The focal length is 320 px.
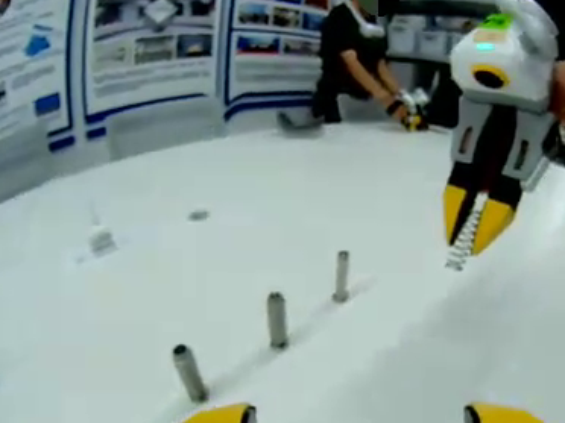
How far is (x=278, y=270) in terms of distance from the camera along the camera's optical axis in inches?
15.03

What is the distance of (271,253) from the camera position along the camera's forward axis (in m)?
0.42

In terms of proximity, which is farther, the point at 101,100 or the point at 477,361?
the point at 101,100

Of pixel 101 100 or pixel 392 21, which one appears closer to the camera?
pixel 101 100

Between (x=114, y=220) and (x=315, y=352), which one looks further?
(x=114, y=220)

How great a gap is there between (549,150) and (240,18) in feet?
7.73

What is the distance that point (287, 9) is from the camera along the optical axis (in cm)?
220.3

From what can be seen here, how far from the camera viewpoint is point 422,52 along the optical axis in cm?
231.3

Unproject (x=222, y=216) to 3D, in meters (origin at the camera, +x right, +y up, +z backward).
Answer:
(-0.099, -0.006, -0.524)

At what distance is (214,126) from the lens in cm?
113.4

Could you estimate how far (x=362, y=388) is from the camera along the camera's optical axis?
223 millimetres

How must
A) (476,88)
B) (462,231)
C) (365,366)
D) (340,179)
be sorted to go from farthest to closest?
(340,179) → (365,366) → (462,231) → (476,88)

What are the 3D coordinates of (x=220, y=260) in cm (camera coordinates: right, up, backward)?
(-8.0, -6.0, -40.6)

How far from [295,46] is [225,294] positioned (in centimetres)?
250.9

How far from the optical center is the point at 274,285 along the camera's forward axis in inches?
14.00

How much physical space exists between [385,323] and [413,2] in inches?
110.47

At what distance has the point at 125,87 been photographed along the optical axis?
5.834 feet

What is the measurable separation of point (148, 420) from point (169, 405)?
0.02 m

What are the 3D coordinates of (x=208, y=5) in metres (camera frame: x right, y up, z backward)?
(-0.581, 1.416, -1.856)

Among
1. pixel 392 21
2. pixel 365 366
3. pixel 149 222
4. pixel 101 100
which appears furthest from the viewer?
pixel 392 21

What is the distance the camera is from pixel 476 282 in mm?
345

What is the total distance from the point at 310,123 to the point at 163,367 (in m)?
0.97

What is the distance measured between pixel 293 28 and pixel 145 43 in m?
1.17
